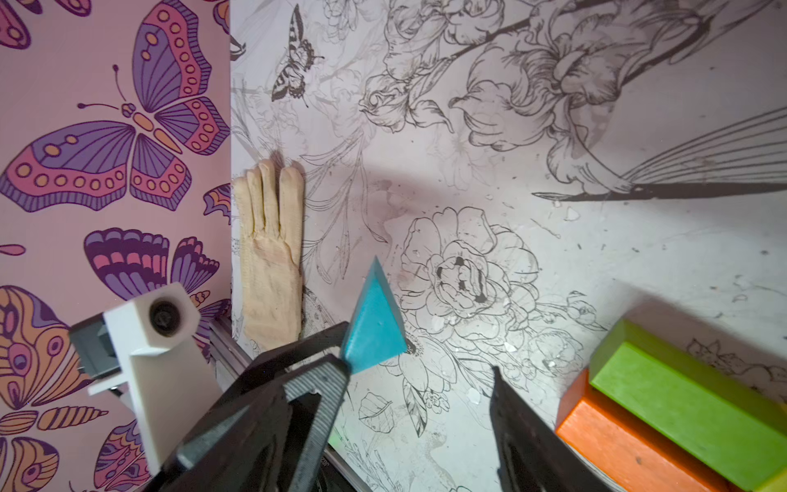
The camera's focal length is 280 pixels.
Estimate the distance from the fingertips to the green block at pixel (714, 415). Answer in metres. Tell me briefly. 0.140 m.
